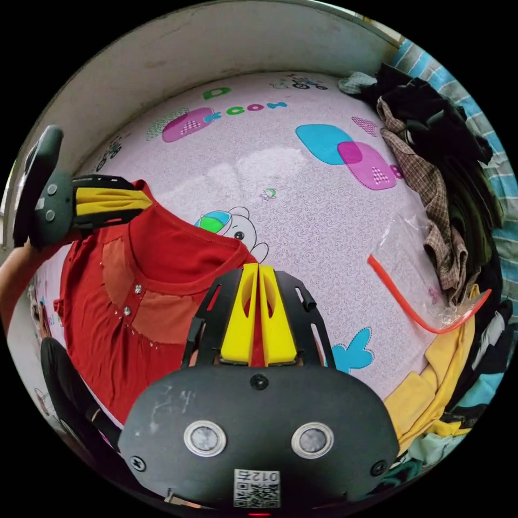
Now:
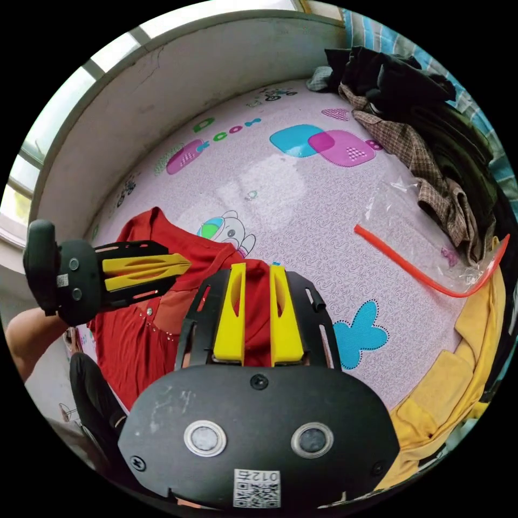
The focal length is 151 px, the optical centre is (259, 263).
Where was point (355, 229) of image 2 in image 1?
[369, 259]
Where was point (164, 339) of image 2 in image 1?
[146, 344]
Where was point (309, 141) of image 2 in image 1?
[338, 148]
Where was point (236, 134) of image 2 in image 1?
[255, 113]
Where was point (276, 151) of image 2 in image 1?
[302, 148]
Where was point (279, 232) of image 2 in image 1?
[296, 247]
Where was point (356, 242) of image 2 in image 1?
[367, 271]
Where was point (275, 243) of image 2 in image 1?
[291, 259]
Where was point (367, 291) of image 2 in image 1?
[366, 319]
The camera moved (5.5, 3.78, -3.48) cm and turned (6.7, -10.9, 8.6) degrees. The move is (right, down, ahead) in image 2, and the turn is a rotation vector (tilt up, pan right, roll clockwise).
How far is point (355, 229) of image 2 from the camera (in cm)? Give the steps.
In image 1: (369, 259)
Lens distortion: too large to triangulate
Depth by eye ≈ 19.7 cm
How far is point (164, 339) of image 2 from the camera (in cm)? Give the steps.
In image 1: (146, 344)
Lens distortion: too large to triangulate
Depth by eye ≈ 23.0 cm
